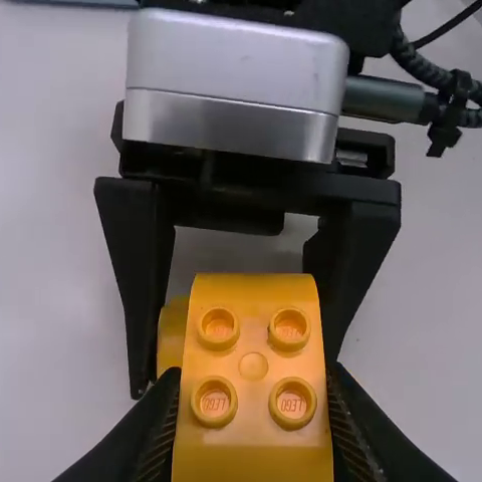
Right now, the yellow block @ column 253, row 442 is 1.8 cm from the gripper tips.
